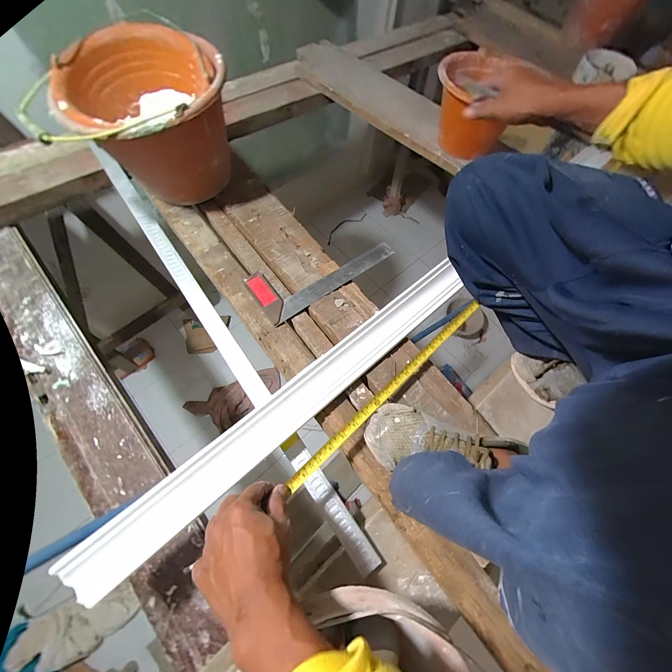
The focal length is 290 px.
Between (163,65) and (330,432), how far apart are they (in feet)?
2.601

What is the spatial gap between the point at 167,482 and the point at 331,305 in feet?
1.253

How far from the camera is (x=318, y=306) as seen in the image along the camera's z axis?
1.818 feet

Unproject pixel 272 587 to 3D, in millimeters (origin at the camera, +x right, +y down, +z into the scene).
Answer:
(-54, 214, 245)

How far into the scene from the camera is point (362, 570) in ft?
1.412

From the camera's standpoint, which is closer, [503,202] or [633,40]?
[503,202]

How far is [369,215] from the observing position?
2.103 meters

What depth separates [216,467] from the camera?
41.3 centimetres

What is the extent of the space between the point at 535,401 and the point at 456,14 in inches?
67.75

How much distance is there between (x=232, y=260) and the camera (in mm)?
593

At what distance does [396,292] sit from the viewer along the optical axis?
1.930 metres

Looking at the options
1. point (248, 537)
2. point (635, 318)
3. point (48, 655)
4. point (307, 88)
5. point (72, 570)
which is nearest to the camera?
point (635, 318)

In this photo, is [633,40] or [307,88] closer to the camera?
[307,88]

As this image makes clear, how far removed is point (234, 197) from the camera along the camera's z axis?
0.659 meters

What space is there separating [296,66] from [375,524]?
128.7 cm

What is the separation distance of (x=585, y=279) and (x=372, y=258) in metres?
0.371

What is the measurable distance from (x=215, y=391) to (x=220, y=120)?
1417mm

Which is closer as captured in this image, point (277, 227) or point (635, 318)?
point (635, 318)

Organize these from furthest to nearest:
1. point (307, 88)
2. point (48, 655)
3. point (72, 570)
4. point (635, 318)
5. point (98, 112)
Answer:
1. point (48, 655)
2. point (307, 88)
3. point (98, 112)
4. point (72, 570)
5. point (635, 318)

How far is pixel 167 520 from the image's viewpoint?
1.258 ft

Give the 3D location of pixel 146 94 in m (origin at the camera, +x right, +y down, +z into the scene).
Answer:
(-0.394, -0.504, 0.599)

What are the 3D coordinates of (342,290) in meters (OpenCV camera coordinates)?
(0.014, -0.092, 0.581)

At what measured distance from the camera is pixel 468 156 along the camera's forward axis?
0.820 meters
